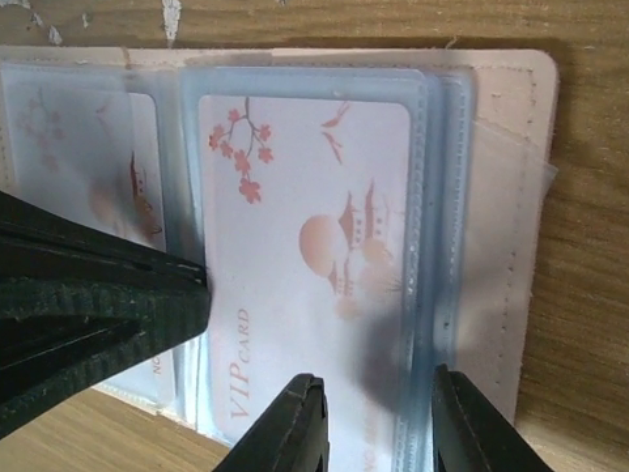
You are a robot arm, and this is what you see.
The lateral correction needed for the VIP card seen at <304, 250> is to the left.
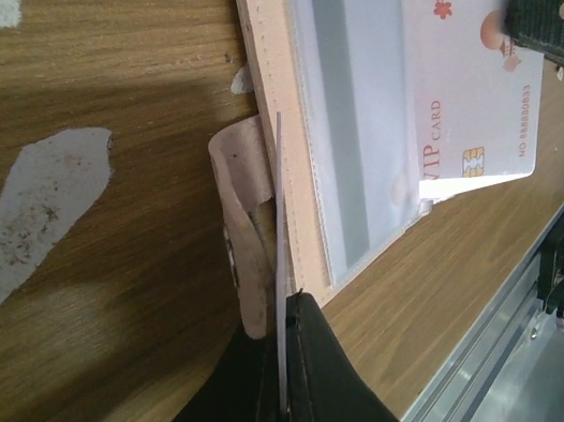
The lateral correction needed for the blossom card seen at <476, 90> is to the right.
